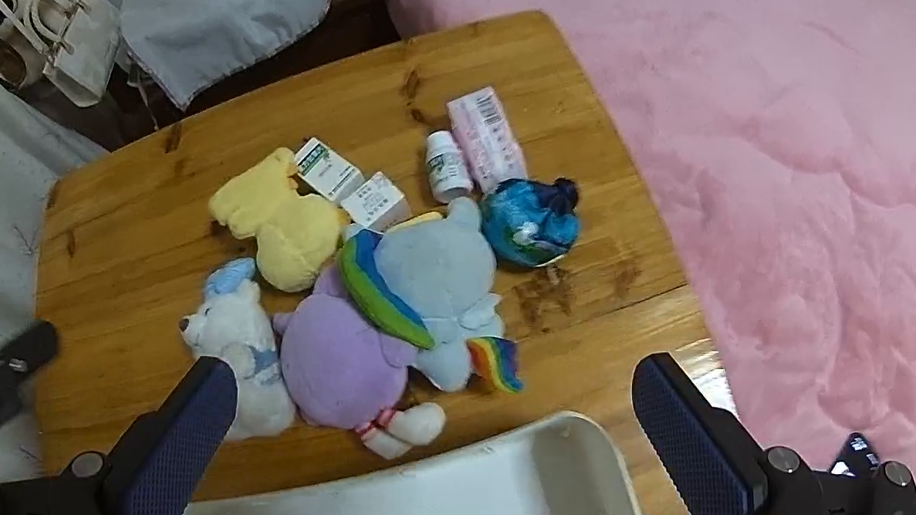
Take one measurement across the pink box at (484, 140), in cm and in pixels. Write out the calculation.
Physical size ≈ 4.4 cm
Edges: (461, 150), (511, 129)
Size in the image = √((511 − 461)² + (150 − 129)²) = 54 px
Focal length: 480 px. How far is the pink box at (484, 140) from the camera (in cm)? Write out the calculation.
Distance from the camera = focal length × physical size ÷ size in the image = 480 × 4.4 ÷ 54 = 39.1 cm
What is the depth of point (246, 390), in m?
0.283
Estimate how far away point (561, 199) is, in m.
0.347
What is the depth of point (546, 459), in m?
0.294
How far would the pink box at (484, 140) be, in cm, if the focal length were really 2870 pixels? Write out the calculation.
Distance from the camera = focal length × physical size ÷ size in the image = 2870 × 4.4 ÷ 54 = 233.9 cm
